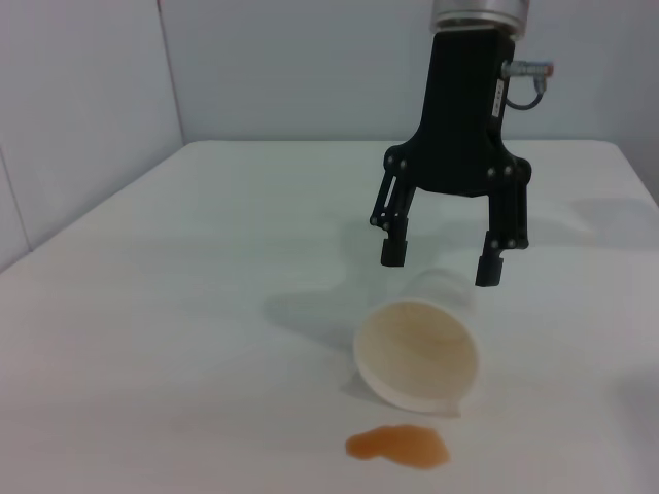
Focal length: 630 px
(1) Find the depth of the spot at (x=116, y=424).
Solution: approximately 37.4 centimetres
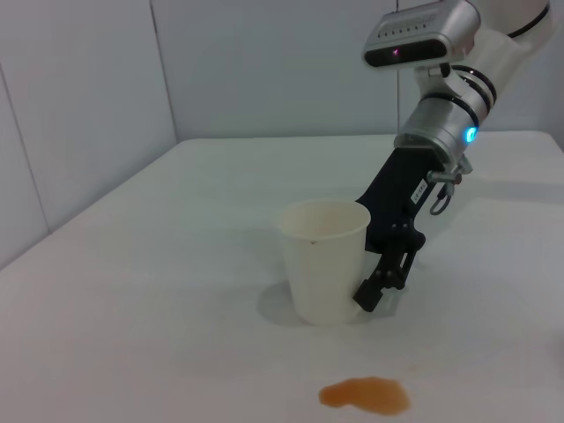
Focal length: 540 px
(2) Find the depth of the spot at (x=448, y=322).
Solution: approximately 40.3 centimetres
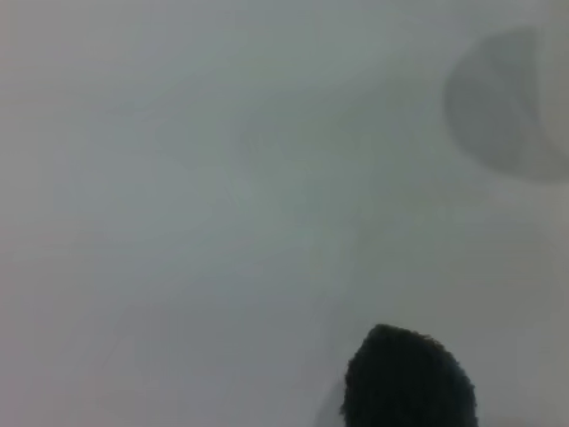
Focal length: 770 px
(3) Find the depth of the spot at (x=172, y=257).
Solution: approximately 26.9 centimetres
